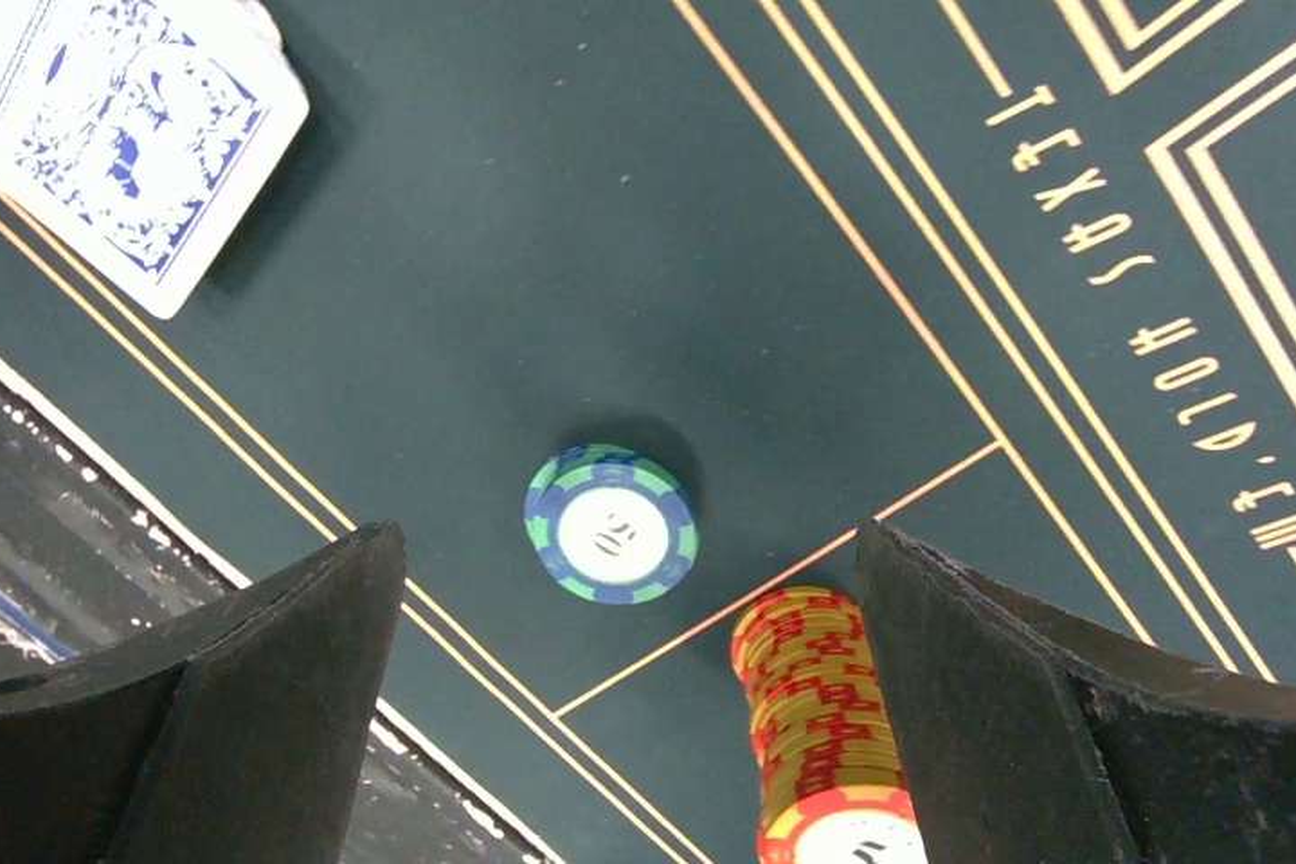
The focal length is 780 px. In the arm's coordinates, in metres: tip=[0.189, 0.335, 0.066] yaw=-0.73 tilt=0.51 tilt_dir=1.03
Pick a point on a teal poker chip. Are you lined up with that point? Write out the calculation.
Teal poker chip: pixel (611, 526)
Spot straight below the gripper: (642, 500)
Offset right in the picture ≈ -0.008 m
Offset up in the picture ≈ -0.007 m
Picture right, in the arm's axes = (cos(yaw), sin(yaw)) = (cos(-0.73), sin(-0.73)) = (0.745, -0.667)
Picture up, in the arm's axes = (-sin(yaw), cos(yaw)) = (0.667, 0.745)
Move = offset right × picture right + offset up × picture up = -0.008 × (0.745, -0.667) + (-0.007) × (0.667, 0.745) = (-0.011, 0.000) m
Goal = tip + move = (0.189, 0.335) + (-0.011, 0.000) = (0.178, 0.335) m
Length of the move = √((-0.011)² + 0.000²) = 0.011 m
Lined up (within 0.02 m)? 0.011 < 0.02, so yes
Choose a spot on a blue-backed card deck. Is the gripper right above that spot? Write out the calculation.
Blue-backed card deck: pixel (117, 107)
Spot straight below the gripper: (642, 500)
Offset right in the picture ≈ -0.109 m
Offset up in the picture ≈ 0.087 m
Picture right, in the arm's axes = (cos(yaw), sin(yaw)) = (cos(-0.73), sin(-0.73)) = (0.745, -0.667)
Picture up, in the arm's axes = (-sin(yaw), cos(yaw)) = (0.667, 0.745)
Move = offset right × picture right + offset up × picture up = -0.109 × (0.745, -0.667) + 0.087 × (0.667, 0.745) = (-0.023, 0.138) m
Goal = tip + move = (0.189, 0.335) + (-0.023, 0.138) = (0.166, 0.473) m
Length of the move = √((-0.023)² + 0.138²) = 0.140 m
Lined up (within 0.02 m)? 0.140 ≥ 0.02, so no
